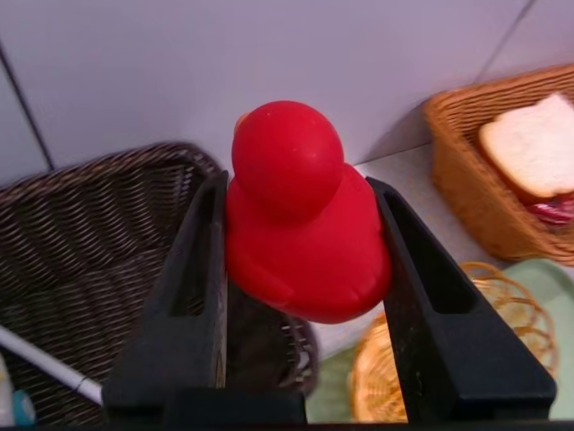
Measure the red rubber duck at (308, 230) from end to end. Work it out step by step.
Real size ~ 5.4 cm
Edge pixels: (308, 106), (308, 319)
Size in pixels = 319 - 106 = 213 px
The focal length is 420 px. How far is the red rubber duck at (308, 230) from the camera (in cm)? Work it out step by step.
Depth = focal length * real size / size in pixels = 420 * 5.4 / 213 = 10.6 cm
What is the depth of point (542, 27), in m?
0.39
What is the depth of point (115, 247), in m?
0.33
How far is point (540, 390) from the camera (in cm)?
7.1
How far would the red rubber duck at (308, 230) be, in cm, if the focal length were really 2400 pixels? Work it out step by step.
Depth = focal length * real size / size in pixels = 2400 * 5.4 / 213 = 60.8 cm
